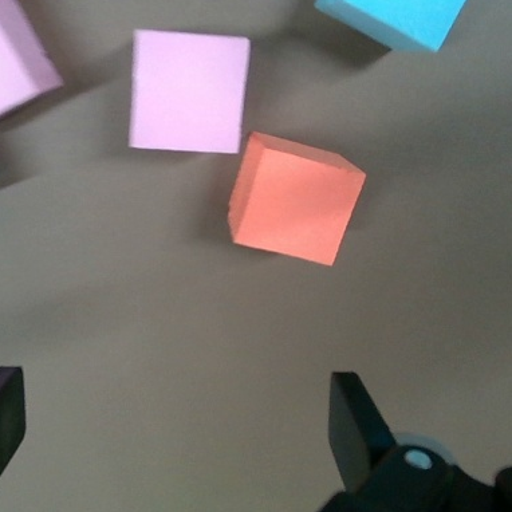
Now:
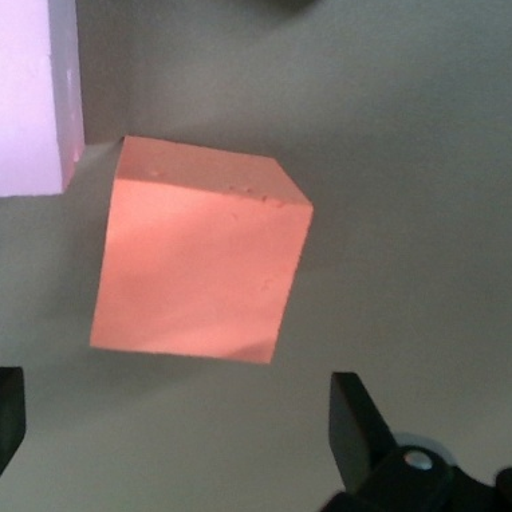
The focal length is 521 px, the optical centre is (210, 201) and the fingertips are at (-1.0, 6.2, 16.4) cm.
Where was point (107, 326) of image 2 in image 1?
[247, 228]
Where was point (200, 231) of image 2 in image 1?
[304, 180]
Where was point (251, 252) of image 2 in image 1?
[329, 196]
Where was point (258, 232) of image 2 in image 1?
[334, 185]
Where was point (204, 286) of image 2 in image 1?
[301, 212]
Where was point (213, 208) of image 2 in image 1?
[312, 168]
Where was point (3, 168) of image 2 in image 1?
[210, 136]
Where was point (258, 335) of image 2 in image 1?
[327, 246]
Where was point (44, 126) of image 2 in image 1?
[234, 117]
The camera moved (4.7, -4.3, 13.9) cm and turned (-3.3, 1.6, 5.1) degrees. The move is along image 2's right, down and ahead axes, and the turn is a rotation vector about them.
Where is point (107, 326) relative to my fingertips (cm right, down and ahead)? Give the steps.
Same point in image 1: (247, 228)
Lens distortion: small
Without the rotation = (247, 228) rotated by (3.3, -1.6, -5.1) degrees = (233, 195)
Disparity in y = 195 - 326 = -131 px
Pixels from centre = 195 - 201 = -6 px
Depth = (focal length * move down - pixels from centre * move ahead) / disparity = (521 * (-4.3) - (-6) * 13.9) / (-131) = (-2240.3 - (-83.4)) / (-131) = -2156.9 / (-131) = 16.5 cm
Right of the camera = (x - centre x) * depth / focal length = (107 - 210) * 16.5 / 521 = -3.3 cm
Down from the camera = (y - centre y) * depth / focal length = (326 - 201) * 16.5 / 521 = 4.0 cm
From the fingertips = (right, down, depth) - fingertips = (-3.3, 4.0, 16.5) - (-1.0, 6.2, 16.4) = (-2.3, -2.2, 0.1) cm
Between the fingers? no
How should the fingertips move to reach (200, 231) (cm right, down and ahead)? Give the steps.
Same point in image 1: (304, 180)
Lens distortion: small
Without the rotation = (304, 180) rotated by (3.3, -1.6, -5.1) degrees = (286, 142)
Disparity in y = 142 - 231 = -89 px
Pixels from centre = 142 - 201 = -59 px
Depth = (focal length * move down - pixels from centre * move ahead) / disparity = (521 * (-4.3) - (-59) * 13.9) / (-89) = (-2240.3 - (-820.1)) / (-89) = -1420.2 / (-89) = 16.0 cm
Right of the camera = (x - centre x) * depth / focal length = (200 - 210) * 16.0 / 521 = -0.3 cm
Down from the camera = (y - centre y) * depth / focal length = (231 - 201) * 16.0 / 521 = 0.9 cm
From the fingertips = (right, down, depth) - fingertips = (-0.3, 0.9, 16.0) - (-1.0, 6.2, 16.4) = (0.7, -5.3, -0.4) cm
Between the fingers? no
